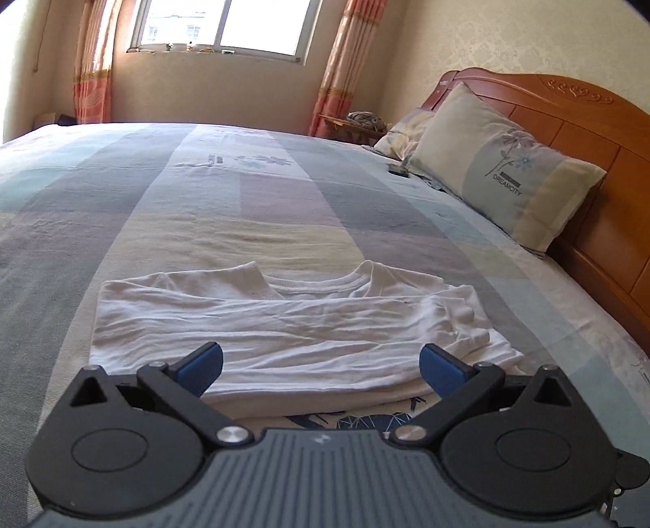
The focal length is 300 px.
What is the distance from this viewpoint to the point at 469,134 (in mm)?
841

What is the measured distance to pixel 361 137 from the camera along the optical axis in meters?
1.690

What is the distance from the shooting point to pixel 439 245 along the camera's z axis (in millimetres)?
546

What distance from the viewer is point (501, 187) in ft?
2.461

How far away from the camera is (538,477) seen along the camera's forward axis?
37 millimetres

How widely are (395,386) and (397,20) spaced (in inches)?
106.70

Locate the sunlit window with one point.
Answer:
(223, 24)

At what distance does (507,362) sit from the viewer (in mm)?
282

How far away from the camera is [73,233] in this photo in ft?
1.014

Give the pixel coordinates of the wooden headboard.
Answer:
[588,134]

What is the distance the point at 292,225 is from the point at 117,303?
0.295m

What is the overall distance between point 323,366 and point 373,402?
53mm

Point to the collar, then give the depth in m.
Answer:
(313, 284), 0.358 m

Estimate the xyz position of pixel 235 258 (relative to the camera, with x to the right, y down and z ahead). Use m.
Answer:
(-0.106, -0.019, 0.363)

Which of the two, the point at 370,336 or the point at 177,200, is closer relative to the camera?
the point at 370,336

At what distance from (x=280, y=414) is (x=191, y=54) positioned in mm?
2427

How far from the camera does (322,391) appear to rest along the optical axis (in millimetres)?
220

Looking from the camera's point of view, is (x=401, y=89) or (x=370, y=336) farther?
(x=401, y=89)

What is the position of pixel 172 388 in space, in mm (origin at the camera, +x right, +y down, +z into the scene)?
(-43, 33, 75)

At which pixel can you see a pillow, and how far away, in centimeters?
(499, 171), 75.3 centimeters

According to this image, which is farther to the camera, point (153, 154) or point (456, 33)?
point (456, 33)
